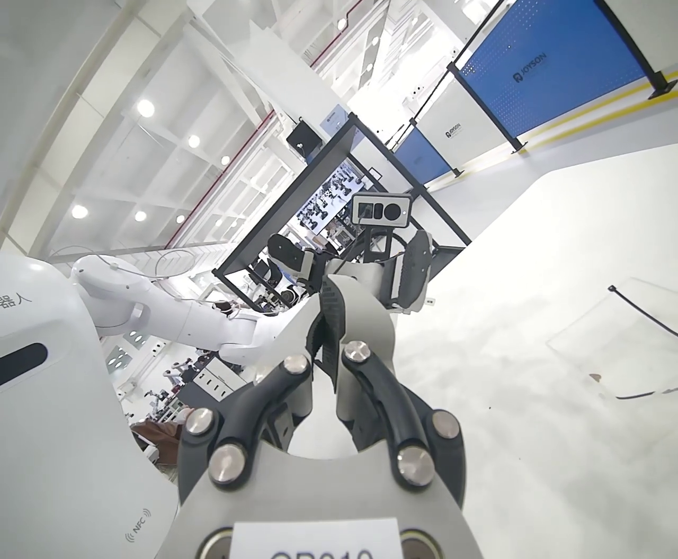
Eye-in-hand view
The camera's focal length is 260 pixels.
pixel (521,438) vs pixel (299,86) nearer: pixel (521,438)
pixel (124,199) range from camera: 3.396 metres
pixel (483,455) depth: 0.236 metres
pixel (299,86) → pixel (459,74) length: 1.931 metres
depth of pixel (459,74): 2.231 metres
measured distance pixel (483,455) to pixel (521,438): 0.039 metres
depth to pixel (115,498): 0.282 metres
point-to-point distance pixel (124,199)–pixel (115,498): 4.210 metres
